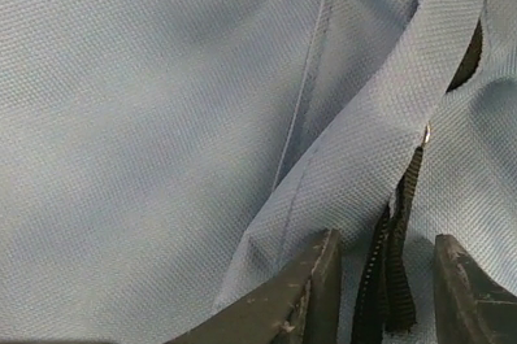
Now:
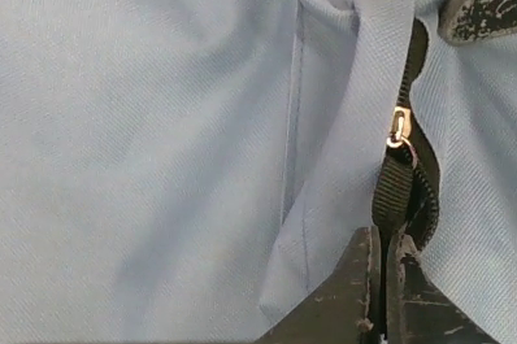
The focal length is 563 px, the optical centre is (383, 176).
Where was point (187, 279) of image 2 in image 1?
out of view
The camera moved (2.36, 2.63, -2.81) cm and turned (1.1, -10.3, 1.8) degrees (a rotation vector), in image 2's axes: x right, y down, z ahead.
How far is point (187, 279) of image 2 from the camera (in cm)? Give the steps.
Match in image 1: out of view, so can't triangulate
Estimated depth ≈ 19.3 cm
